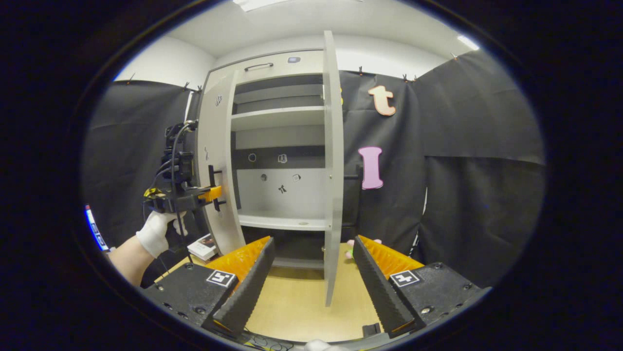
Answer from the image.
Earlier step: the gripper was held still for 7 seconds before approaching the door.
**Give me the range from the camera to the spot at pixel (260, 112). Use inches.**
about 5.1 in

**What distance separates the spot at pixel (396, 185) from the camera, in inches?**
about 11.2 in

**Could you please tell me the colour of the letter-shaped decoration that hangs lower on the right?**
Pinkish purple

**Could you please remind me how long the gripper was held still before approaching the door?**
The gripper was held still for 7 seconds.

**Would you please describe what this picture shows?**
A fisheye view shows a gripper's two jaws in front of an open cabinet with shelves, with a gloved hand holding another device on the left and dark curtains around.

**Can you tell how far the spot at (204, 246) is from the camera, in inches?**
about 6.8 in

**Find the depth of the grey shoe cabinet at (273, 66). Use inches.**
about 4.6 in

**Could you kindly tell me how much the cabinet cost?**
I'm sorry, but the photo can't tell me the cabinet's price.

